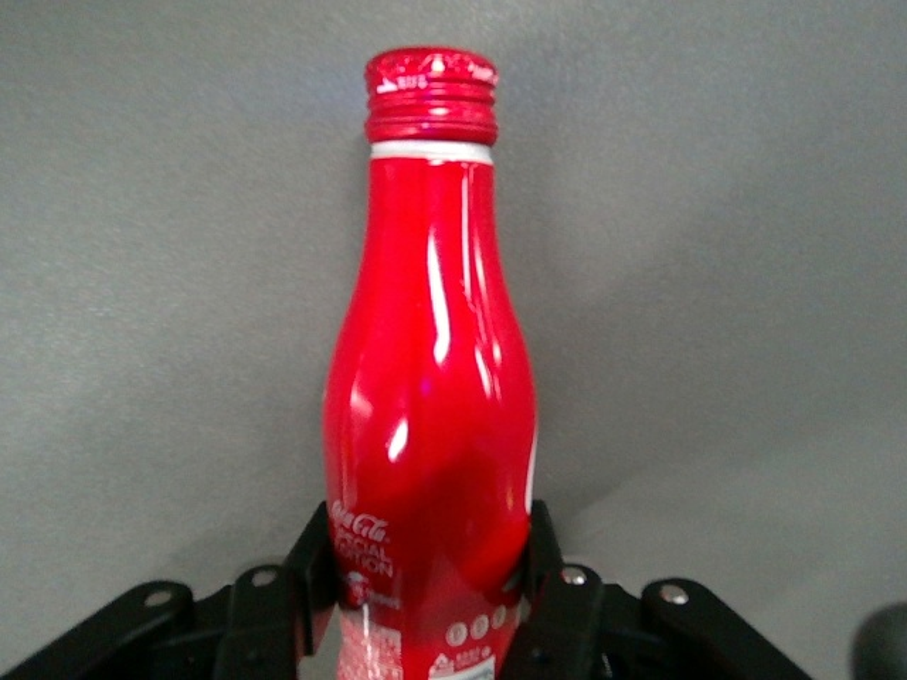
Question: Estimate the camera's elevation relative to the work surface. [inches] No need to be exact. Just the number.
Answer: 6

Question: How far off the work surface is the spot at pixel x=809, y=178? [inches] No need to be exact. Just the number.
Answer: 0

